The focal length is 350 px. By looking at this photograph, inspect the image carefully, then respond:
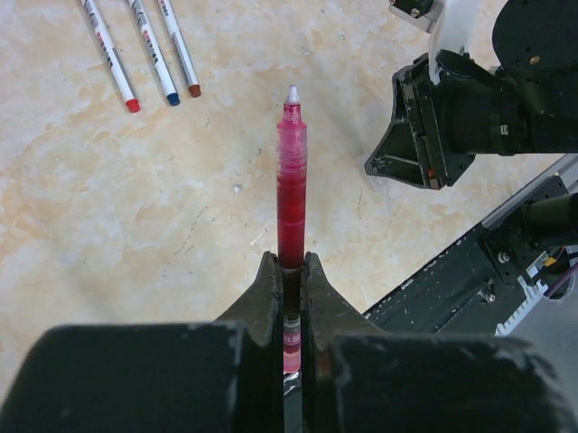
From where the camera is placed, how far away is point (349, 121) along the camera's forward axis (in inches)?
15.06

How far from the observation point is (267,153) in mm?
337

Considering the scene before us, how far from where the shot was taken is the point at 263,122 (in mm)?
340

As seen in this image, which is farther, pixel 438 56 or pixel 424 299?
pixel 424 299

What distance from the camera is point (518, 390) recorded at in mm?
30

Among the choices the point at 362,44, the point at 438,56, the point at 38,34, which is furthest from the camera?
the point at 362,44

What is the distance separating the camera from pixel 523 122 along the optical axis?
22.8 centimetres

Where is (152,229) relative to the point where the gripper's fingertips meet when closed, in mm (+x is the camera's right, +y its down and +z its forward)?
(-115, -9, 135)

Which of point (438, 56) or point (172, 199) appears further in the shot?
point (172, 199)

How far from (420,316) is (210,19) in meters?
0.367

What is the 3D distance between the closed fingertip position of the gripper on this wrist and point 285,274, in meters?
0.029

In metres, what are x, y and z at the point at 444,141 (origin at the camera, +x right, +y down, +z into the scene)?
(0.114, -0.057, 0.266)

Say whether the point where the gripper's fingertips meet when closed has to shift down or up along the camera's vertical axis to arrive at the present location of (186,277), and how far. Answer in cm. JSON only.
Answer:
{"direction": "down", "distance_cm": 3.0}

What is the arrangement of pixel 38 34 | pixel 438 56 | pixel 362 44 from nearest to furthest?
pixel 438 56 < pixel 38 34 < pixel 362 44

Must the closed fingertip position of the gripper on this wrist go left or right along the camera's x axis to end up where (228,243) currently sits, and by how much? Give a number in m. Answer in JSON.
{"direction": "left", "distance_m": 0.057}

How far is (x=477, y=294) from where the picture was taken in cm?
40.7

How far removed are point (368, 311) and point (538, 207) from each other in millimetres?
272

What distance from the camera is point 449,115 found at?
259 mm

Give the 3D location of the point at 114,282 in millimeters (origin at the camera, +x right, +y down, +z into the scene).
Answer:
(-137, 50, 267)

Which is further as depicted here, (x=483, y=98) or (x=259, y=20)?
(x=259, y=20)

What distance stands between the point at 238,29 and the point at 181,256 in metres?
0.229

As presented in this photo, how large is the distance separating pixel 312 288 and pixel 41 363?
76 mm

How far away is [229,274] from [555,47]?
25.9 centimetres

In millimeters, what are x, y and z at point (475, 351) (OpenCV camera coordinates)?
(17, 13, 33)

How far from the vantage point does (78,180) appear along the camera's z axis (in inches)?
10.57

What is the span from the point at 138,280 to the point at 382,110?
31.0cm

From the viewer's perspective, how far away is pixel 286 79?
359mm
